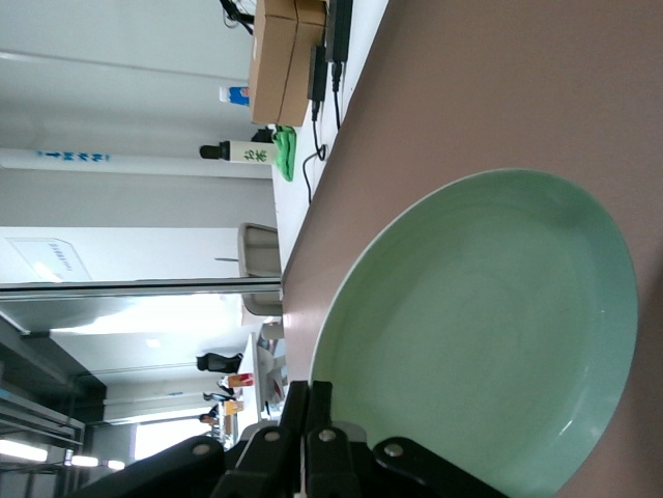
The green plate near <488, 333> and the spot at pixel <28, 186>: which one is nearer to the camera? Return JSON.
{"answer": "green plate near <488, 333>"}
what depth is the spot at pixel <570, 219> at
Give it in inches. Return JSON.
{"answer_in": 6.4}
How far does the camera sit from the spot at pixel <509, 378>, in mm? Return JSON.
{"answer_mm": 185}
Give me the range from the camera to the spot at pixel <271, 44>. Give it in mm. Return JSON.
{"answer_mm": 839}
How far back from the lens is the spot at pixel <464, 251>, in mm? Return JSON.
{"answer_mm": 166}
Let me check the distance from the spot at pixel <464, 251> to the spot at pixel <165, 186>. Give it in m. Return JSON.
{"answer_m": 2.681}
